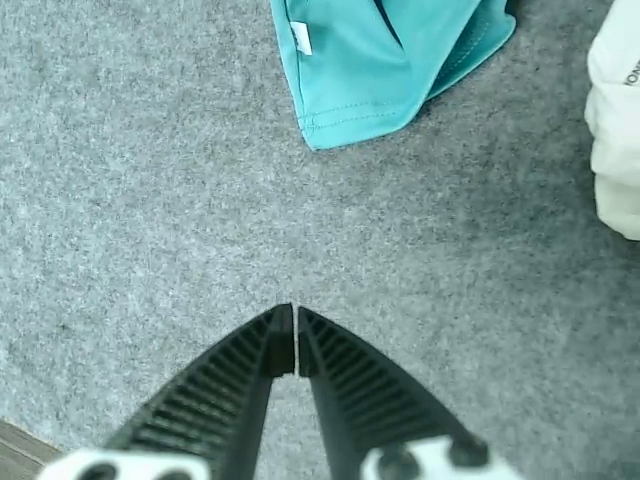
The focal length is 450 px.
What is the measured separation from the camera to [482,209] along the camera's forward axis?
0.215 meters

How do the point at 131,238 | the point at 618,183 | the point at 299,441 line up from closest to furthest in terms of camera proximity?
the point at 618,183 < the point at 299,441 < the point at 131,238

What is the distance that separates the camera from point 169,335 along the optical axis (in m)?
0.263

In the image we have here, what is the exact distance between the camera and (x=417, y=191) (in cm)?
22.3

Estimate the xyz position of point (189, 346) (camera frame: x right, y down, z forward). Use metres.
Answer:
(-0.074, 0.061, 0.260)

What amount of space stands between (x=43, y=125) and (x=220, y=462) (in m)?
0.282

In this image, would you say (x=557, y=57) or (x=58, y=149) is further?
(x=58, y=149)

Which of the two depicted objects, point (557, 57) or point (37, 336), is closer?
point (557, 57)

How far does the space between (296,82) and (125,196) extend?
0.409ft

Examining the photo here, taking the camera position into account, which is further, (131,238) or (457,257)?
(131,238)

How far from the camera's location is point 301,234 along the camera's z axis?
24.0 cm

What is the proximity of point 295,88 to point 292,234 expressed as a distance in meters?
0.074

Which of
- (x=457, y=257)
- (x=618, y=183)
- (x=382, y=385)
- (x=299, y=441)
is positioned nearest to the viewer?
(x=382, y=385)

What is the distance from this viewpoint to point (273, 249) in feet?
0.803

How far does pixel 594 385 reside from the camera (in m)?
0.203

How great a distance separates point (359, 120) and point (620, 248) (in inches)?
5.09

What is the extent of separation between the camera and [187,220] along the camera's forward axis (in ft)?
0.848

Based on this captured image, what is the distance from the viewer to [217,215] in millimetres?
253

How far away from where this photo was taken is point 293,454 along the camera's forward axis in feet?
0.805

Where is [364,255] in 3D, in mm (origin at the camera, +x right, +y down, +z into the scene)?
(24, 7, 231)

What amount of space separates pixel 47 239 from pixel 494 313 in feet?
0.871

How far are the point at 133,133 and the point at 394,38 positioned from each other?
15.8cm

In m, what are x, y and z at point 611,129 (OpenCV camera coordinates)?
(0.118, -0.045, 0.182)
